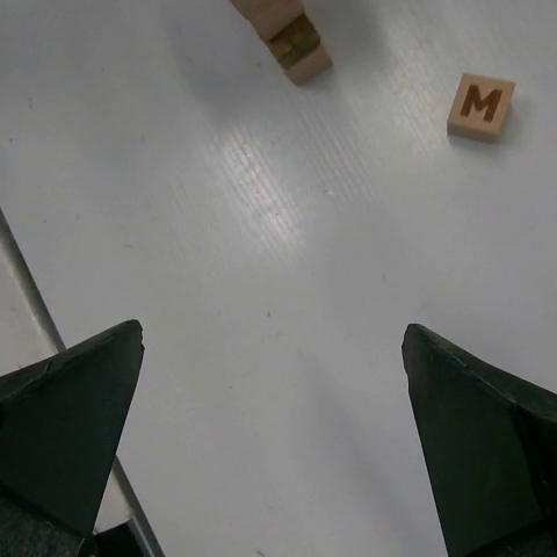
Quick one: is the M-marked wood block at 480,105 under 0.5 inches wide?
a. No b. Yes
a
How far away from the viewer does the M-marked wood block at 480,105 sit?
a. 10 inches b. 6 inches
a
